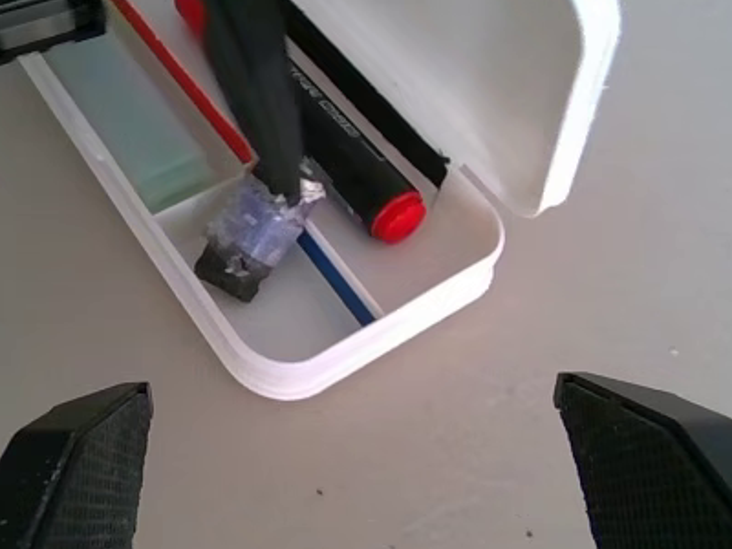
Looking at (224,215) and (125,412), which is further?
(224,215)

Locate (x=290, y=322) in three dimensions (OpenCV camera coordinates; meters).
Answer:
(-0.022, 0.014, 0.209)

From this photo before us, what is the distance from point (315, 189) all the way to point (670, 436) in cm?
14.5

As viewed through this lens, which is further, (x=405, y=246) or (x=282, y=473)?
(x=405, y=246)

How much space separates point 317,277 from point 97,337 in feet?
0.219

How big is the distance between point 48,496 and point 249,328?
142 mm

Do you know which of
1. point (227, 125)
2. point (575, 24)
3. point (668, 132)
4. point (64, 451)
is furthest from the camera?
point (668, 132)

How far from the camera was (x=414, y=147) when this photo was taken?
234 mm

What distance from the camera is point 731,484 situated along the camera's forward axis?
0.228 ft

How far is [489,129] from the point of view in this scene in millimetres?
210

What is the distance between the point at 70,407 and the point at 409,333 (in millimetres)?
130

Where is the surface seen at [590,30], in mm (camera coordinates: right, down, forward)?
(46, -50, 156)

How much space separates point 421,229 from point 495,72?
0.181 feet

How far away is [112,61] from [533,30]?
138mm

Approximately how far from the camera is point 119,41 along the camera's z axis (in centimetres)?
24.3

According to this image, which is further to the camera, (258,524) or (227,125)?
(227,125)

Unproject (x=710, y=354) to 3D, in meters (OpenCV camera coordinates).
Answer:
(0.102, 0.024, 0.220)

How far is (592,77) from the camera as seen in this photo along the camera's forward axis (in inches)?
6.49

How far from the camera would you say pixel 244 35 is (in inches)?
6.80

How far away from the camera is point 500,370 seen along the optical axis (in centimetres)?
20.9

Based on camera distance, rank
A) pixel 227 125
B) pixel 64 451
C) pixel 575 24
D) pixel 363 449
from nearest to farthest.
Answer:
pixel 64 451 → pixel 575 24 → pixel 363 449 → pixel 227 125

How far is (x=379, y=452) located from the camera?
7.54 inches

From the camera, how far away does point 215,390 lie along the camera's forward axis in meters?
0.195
